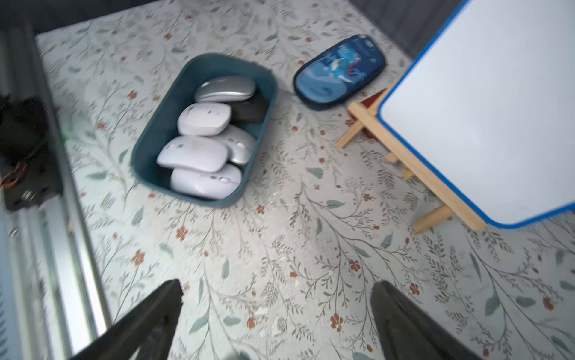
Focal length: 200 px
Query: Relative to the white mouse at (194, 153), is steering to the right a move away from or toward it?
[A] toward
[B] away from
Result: [B]
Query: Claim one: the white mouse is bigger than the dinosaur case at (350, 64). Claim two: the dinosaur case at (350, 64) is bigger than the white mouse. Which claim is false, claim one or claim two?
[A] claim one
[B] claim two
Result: [A]
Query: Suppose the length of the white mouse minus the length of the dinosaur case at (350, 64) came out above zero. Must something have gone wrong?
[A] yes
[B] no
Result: [A]
